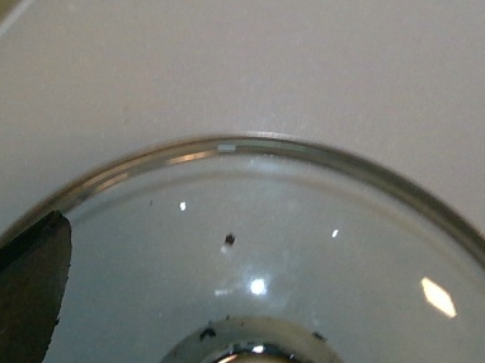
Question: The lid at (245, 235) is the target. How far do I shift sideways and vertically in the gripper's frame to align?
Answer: left by 0.3 centimeters and down by 7.7 centimeters

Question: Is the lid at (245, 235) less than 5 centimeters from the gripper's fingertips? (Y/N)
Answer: N

